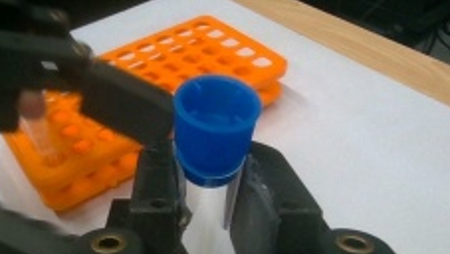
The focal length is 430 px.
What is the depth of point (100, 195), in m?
0.347
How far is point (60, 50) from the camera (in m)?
0.164
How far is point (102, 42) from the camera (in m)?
0.526
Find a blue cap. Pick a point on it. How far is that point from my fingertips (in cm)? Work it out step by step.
Where the fingertips would meet: pixel (197, 179), depth ≈ 11.2 cm
Blue cap: pixel (215, 100), depth ≈ 7.6 cm
Forward = object depth − fingertip depth = 7.6 − 11.2 = -3.6 cm
Right of the fingertips ≈ 0.0 cm
Down from the fingertips ≈ -1.6 cm
Straight-line distance = √(forward² + right² + down²) = √((-3.6)² + 0.0² + (-1.6)²) = 3.9 cm
